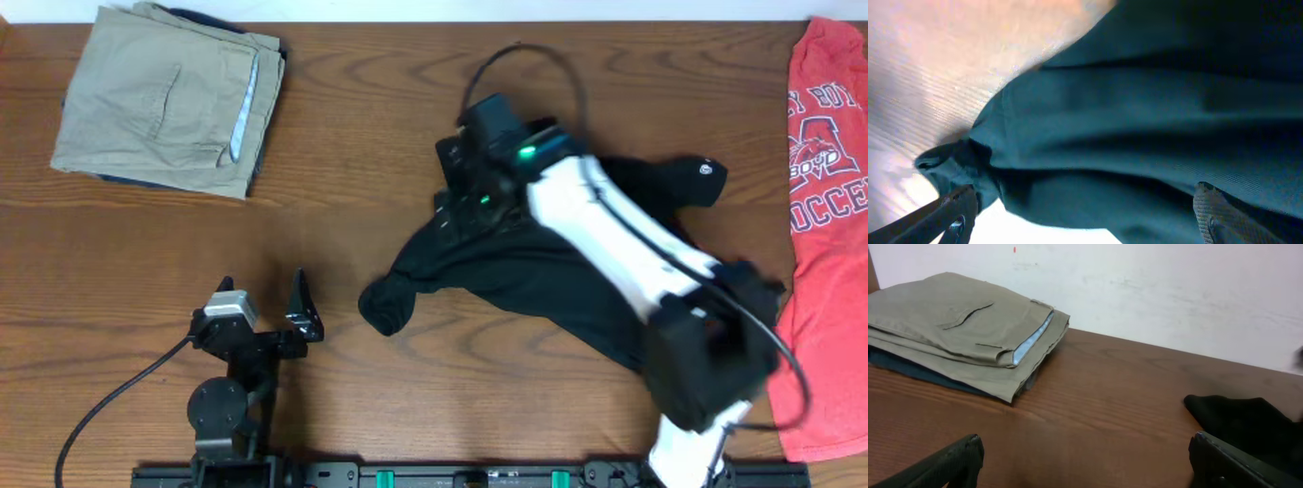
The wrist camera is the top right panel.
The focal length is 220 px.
Q: Does the end effector need a leftward or rightward shift to align with the dark fabric @ 1140,115?
A: right
Q: how far in front of the tool tip is the dark fabric @ 1140,115, along the approach
Measure in metres.
A: 0.064
Q: gripper cam: up or down to line up with the dark fabric @ 1140,115?
A: up
